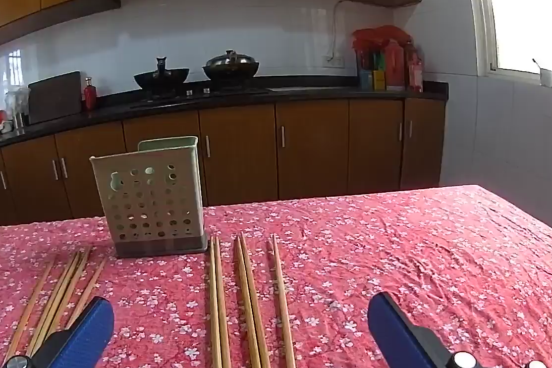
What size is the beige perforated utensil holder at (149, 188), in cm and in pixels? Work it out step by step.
Real size ≈ 15.5 cm
Edge pixels: (143, 141), (153, 255)
Size in pixels = √((153 − 143)² + (255 − 141)²) = 114 px
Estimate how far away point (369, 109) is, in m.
1.520
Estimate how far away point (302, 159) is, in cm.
158.0
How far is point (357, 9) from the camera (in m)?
1.788
